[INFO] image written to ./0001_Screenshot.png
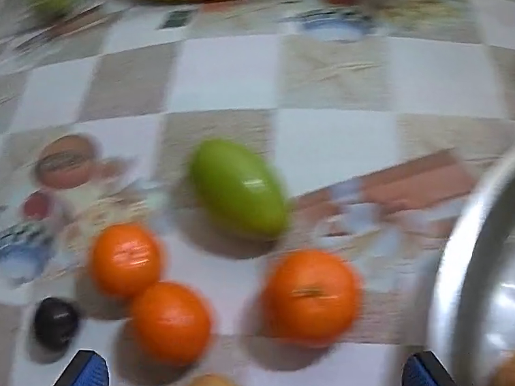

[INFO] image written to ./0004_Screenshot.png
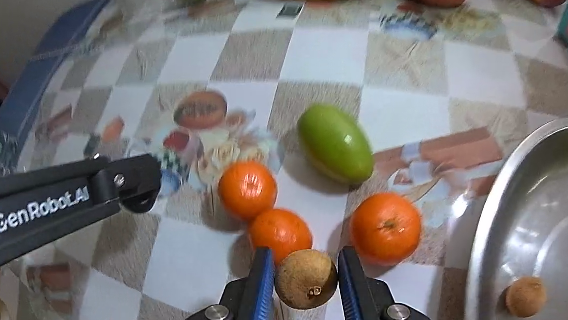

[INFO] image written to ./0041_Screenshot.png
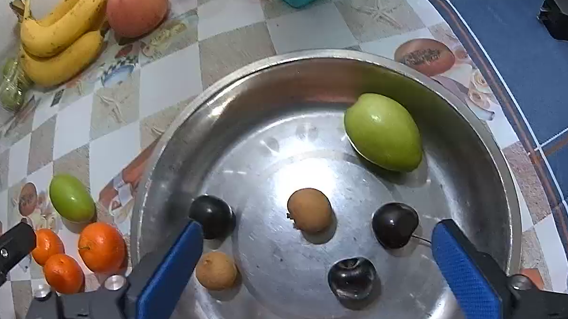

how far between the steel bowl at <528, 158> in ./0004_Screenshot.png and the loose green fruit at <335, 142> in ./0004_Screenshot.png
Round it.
Roughly 12 cm in a straight line.
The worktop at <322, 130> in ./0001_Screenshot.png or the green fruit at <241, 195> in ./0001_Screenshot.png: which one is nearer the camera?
It's the green fruit.
